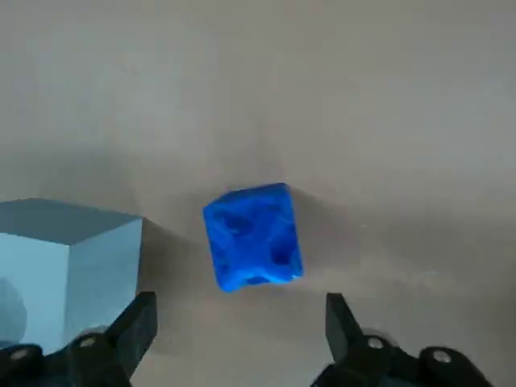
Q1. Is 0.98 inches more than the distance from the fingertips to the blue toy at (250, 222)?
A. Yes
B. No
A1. B

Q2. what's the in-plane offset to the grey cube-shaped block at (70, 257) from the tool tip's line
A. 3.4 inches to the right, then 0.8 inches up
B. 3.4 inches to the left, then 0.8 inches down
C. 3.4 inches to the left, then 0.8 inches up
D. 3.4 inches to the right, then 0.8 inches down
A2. C

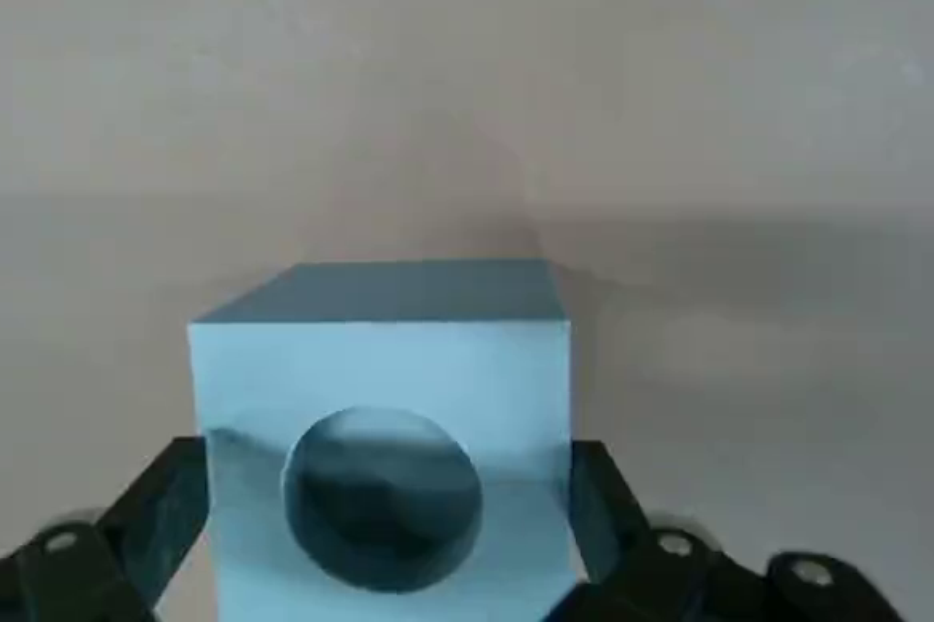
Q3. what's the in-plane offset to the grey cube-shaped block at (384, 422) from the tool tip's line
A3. 0.1 inches to the left, then 0.2 inches up.

